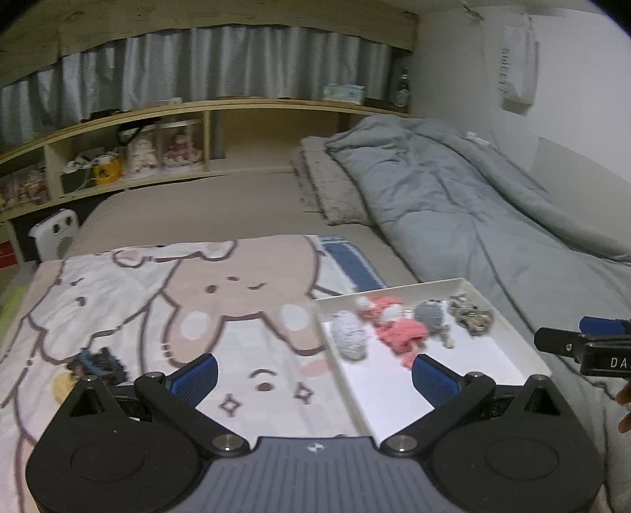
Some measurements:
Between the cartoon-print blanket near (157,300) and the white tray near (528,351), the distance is 65 centimetres.
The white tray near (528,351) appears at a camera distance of 39 centimetres.
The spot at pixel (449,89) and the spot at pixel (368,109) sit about 43 centimetres from each other.
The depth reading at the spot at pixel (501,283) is 48 centimetres.
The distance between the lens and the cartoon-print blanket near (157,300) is 48 centimetres.
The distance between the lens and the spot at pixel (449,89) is 103 centimetres.
